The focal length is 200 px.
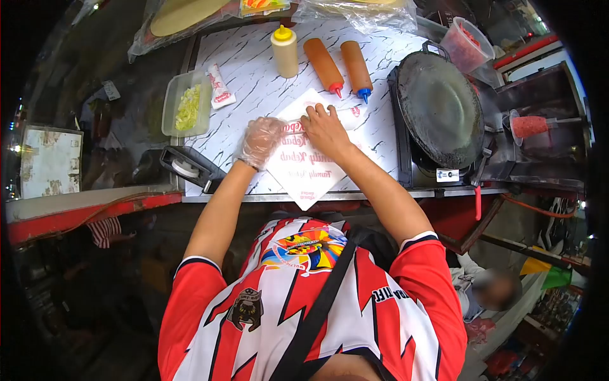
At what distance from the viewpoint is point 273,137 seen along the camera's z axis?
0.44 metres

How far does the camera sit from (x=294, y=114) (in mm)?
505

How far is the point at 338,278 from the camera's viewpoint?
0.948 ft

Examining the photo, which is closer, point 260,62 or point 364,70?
point 364,70

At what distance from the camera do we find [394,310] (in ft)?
0.64

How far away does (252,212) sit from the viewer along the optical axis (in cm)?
153.4

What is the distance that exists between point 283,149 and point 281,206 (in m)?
0.62

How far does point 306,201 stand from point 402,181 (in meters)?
0.28

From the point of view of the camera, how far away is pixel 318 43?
17.34 inches

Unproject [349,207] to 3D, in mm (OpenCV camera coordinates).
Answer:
(254, 80, 1048)

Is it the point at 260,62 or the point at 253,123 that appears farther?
the point at 260,62

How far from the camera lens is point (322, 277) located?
0.976ft

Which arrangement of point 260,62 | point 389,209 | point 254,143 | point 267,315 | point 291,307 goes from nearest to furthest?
point 267,315
point 291,307
point 389,209
point 254,143
point 260,62

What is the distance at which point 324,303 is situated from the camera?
23.3 centimetres

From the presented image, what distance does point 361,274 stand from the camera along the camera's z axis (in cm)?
27.9

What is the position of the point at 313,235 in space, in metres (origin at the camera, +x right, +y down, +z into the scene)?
(0.023, 0.092, 0.413)

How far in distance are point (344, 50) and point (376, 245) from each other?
0.54 metres

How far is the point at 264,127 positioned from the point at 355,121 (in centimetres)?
25.6

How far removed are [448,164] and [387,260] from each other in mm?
292

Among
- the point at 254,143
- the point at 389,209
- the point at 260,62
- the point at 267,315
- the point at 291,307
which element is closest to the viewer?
the point at 267,315

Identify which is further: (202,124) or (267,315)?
(202,124)

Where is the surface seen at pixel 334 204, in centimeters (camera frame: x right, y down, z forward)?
(16.7, 6.0, 101.1)

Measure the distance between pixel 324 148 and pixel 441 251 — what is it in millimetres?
329
